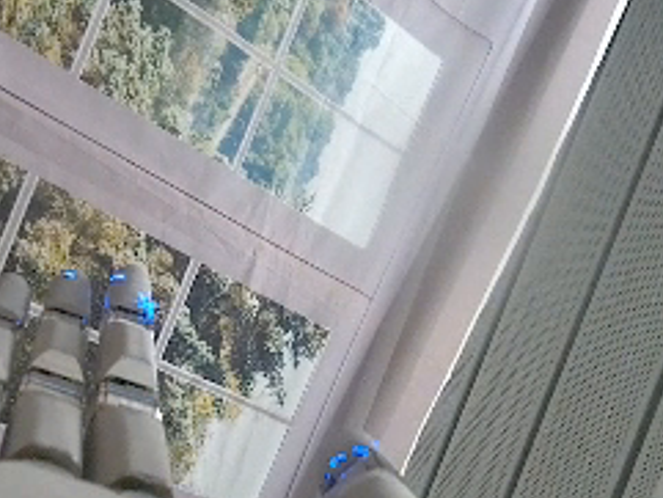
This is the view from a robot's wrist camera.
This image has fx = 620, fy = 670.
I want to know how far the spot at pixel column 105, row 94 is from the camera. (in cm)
about 60.1 cm
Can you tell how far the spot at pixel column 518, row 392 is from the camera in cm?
about 157.0 cm
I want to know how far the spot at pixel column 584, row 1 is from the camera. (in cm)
about 94.5 cm
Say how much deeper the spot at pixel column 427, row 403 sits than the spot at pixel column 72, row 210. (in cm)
about 26.0 cm
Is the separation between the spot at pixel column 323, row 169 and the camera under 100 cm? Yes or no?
yes
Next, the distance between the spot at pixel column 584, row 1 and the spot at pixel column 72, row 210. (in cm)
about 70.2 cm
